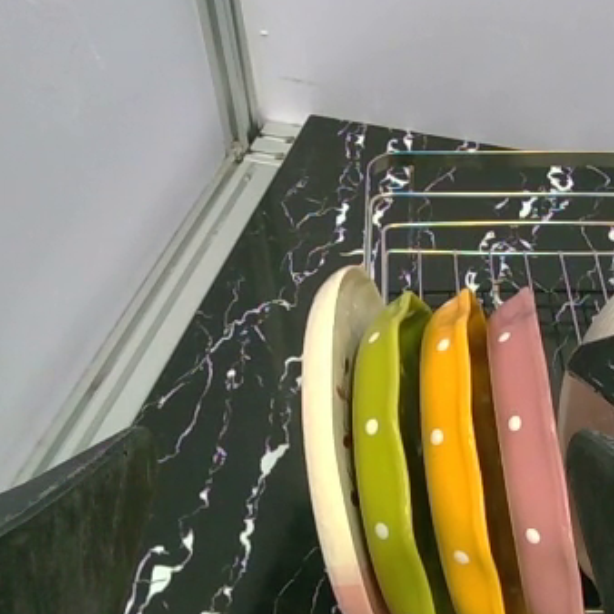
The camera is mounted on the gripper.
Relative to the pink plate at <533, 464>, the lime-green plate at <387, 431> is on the left in the image.
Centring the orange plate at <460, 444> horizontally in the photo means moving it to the left.
